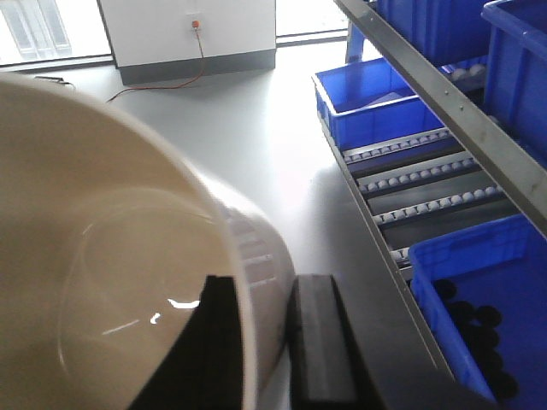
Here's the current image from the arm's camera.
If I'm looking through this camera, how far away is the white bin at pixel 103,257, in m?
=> 0.175 m
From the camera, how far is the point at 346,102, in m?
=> 1.645 m
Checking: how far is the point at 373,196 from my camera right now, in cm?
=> 129.7 cm
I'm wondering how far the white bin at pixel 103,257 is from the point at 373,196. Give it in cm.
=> 118.3 cm
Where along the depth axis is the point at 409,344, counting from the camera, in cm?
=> 111.3 cm
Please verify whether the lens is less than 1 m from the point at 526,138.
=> yes
